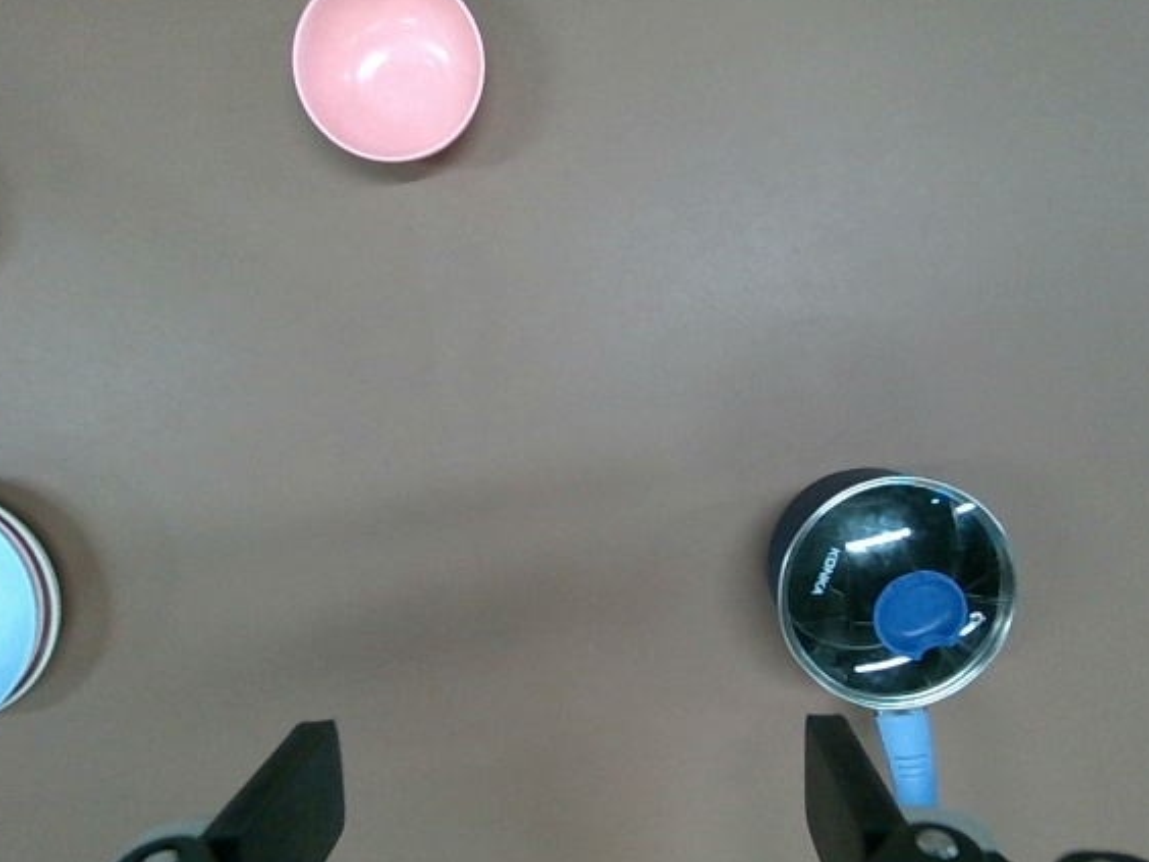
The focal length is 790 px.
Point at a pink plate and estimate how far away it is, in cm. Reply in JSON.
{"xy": [388, 54], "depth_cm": 60.4}
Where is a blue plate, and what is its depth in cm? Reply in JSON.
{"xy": [3, 600], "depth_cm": 62.4}
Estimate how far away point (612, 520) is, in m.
0.647
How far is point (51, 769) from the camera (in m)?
0.676
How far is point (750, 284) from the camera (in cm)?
62.7
